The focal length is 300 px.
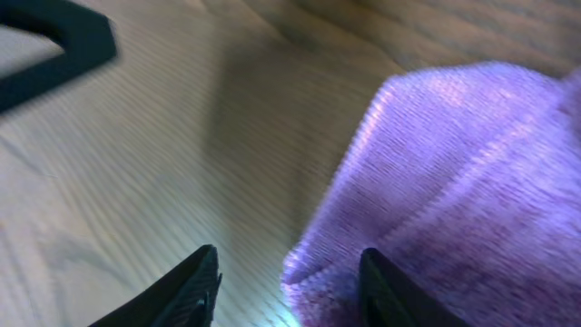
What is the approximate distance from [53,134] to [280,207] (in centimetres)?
23.1

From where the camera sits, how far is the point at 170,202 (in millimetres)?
188

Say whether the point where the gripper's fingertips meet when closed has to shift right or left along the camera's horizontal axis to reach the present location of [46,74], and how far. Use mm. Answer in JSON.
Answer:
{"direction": "left", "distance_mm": 69}

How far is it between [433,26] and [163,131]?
17.3 cm

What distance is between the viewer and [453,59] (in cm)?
13.5

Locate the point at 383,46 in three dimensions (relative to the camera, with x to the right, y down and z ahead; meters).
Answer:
(0.049, -0.059, 0.149)

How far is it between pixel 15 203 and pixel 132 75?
0.544ft

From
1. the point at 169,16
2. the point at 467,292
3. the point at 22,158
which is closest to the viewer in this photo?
the point at 467,292

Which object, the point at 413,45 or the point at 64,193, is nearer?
the point at 413,45

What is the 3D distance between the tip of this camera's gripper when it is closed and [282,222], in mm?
60

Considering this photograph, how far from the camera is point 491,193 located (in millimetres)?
96

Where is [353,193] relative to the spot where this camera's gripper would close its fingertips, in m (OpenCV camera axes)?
(0.026, -0.023, 0.020)

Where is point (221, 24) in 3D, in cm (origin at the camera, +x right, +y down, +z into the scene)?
(-4.5, -9.3, 19.7)

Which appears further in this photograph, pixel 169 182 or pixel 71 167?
pixel 71 167

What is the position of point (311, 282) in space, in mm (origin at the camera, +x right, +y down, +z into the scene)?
(10, 49, 119)

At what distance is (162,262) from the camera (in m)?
0.183

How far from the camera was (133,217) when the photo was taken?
0.654ft

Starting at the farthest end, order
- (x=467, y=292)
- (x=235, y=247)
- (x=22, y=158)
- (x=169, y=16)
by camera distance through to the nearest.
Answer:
(x=22, y=158)
(x=169, y=16)
(x=235, y=247)
(x=467, y=292)

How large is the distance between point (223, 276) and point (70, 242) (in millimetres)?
143

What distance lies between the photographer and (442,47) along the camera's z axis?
13.7cm

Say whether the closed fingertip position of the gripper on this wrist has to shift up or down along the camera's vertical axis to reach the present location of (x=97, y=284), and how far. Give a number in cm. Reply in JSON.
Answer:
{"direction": "down", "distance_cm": 5.0}

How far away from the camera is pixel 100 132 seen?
0.755 ft

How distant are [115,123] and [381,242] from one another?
21.1 centimetres

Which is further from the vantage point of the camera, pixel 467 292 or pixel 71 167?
pixel 71 167

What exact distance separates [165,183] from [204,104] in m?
0.057

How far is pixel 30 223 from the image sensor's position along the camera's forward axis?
0.811 feet

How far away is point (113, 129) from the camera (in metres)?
0.224
